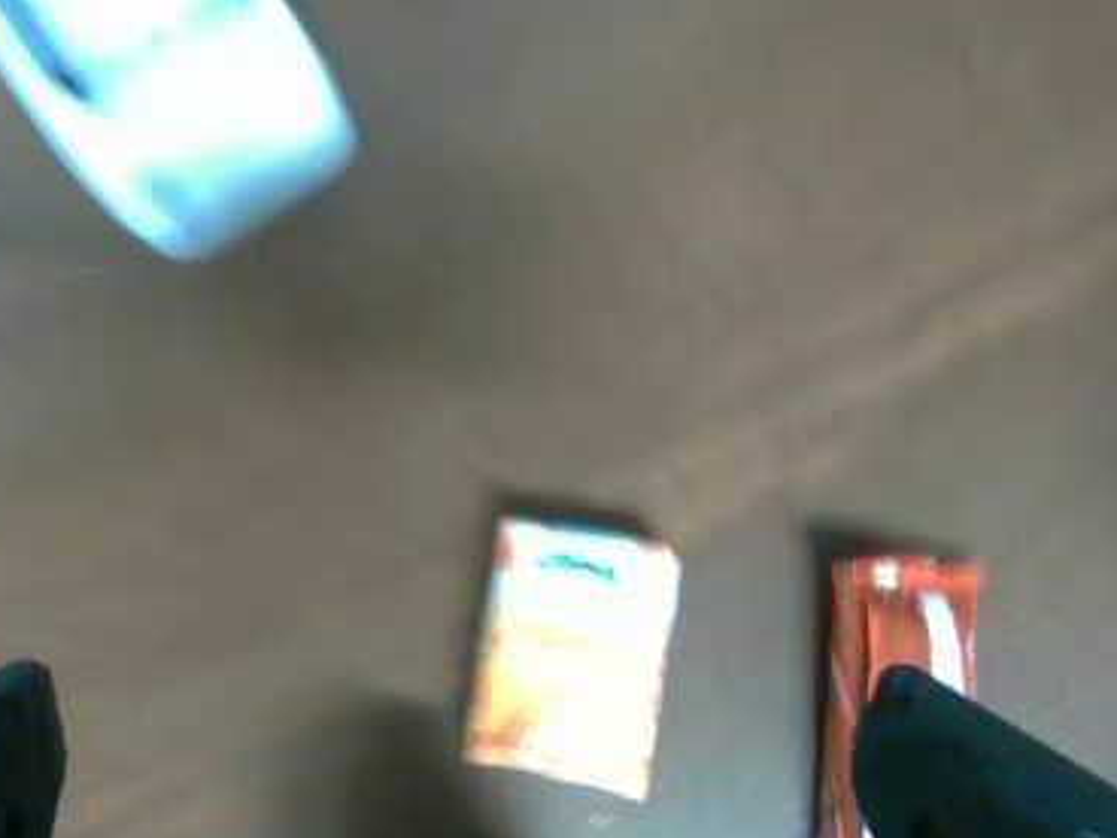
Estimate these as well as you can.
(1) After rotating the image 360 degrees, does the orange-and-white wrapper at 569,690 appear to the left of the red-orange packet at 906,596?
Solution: yes
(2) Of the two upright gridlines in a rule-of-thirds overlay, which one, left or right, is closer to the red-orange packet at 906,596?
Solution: right
